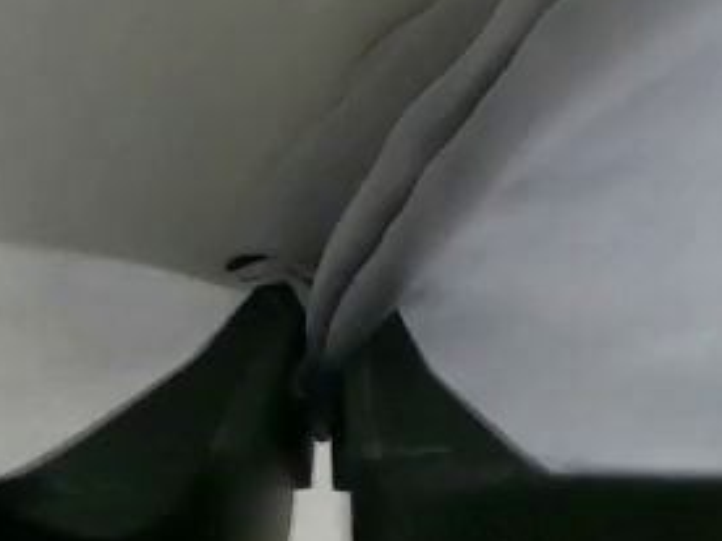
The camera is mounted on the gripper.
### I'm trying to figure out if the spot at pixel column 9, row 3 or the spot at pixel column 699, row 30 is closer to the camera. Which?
The spot at pixel column 9, row 3.

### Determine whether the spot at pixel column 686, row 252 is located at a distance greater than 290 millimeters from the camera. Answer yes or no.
No.

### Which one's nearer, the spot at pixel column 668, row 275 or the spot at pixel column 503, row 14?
The spot at pixel column 503, row 14.

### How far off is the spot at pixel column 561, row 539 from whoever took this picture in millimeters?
34 millimeters.

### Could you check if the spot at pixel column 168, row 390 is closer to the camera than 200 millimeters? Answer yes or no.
Yes.

